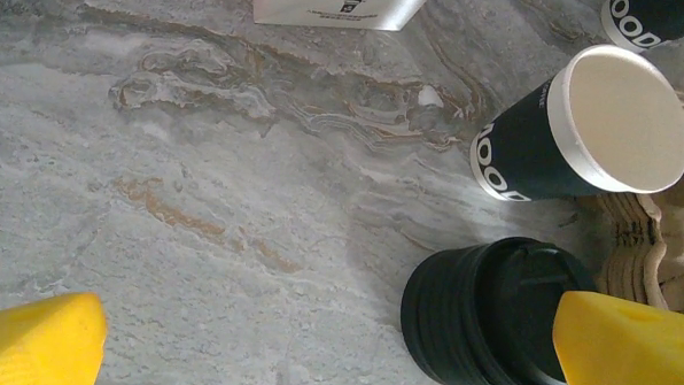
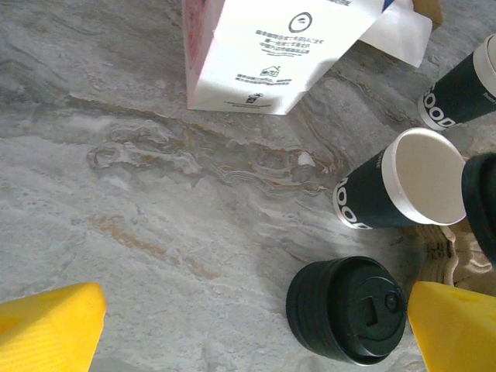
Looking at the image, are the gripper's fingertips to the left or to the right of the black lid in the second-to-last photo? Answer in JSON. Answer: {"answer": "left"}
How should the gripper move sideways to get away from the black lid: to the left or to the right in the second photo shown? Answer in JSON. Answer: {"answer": "left"}
